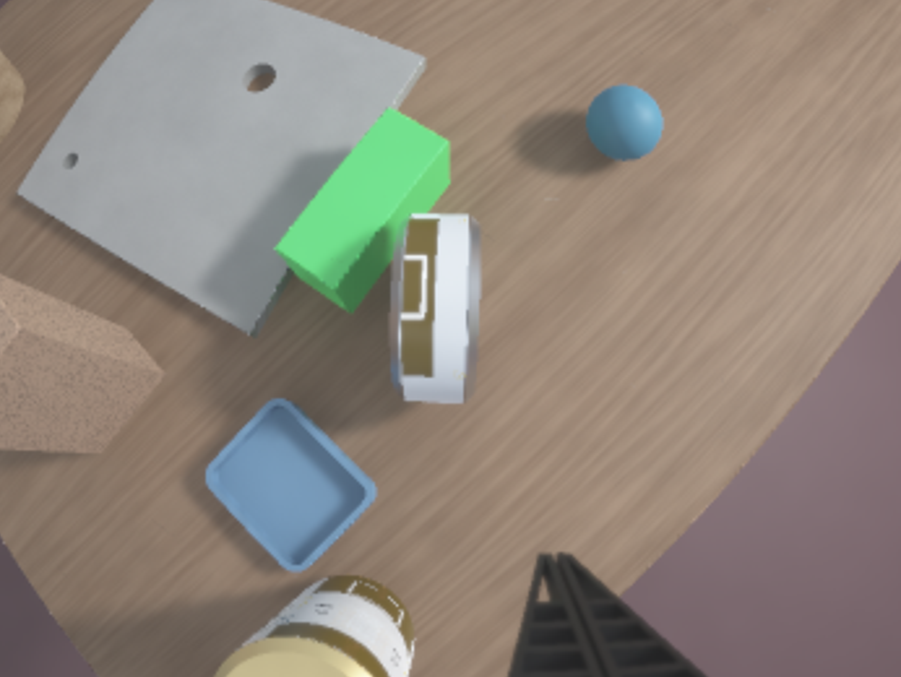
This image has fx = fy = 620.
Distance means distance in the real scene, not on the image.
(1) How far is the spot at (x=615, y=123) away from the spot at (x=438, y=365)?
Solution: 163 mm
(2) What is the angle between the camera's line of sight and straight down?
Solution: 11°
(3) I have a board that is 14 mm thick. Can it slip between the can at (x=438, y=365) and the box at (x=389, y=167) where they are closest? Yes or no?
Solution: No
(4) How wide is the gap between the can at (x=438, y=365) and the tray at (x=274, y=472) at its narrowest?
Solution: 45 mm
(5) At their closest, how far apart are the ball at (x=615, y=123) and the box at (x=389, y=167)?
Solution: 80 mm
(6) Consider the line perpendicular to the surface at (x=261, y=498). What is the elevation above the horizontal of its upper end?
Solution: 89°
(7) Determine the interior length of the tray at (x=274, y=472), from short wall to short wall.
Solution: 66 mm
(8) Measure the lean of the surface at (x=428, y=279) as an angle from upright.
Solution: 88°
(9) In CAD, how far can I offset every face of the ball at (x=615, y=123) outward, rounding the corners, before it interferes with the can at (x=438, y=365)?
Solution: 91 mm
